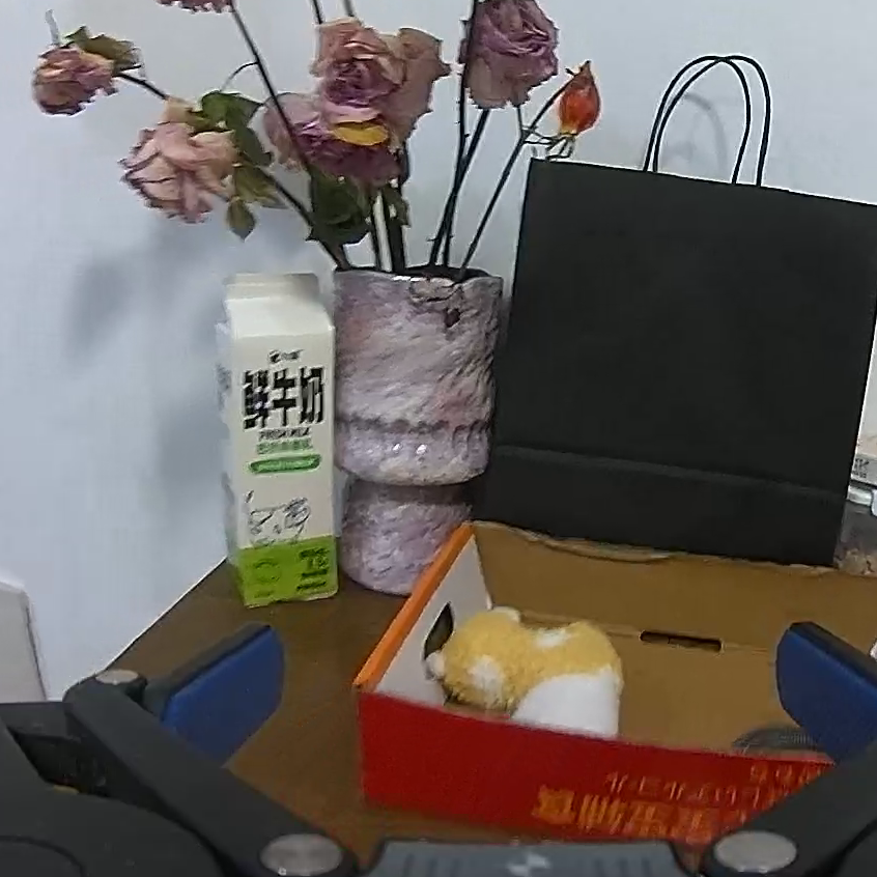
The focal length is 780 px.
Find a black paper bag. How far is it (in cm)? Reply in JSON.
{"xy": [681, 368], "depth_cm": 51.5}
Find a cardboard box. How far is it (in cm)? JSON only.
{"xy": [692, 625], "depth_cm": 53.5}
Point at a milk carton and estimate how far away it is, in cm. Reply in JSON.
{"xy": [278, 330], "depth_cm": 49.6}
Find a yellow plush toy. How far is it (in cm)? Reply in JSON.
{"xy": [548, 677], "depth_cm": 39.9}
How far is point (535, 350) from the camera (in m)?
0.525
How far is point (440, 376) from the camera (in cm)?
52.5
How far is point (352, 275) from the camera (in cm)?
51.4
